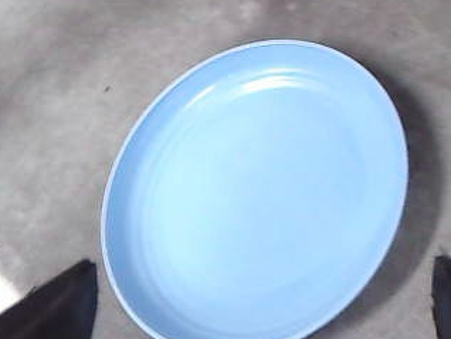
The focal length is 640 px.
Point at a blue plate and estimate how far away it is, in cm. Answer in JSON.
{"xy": [255, 187], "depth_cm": 39.5}
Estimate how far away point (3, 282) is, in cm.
45.7
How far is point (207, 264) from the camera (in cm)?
38.4
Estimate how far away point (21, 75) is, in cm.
55.5
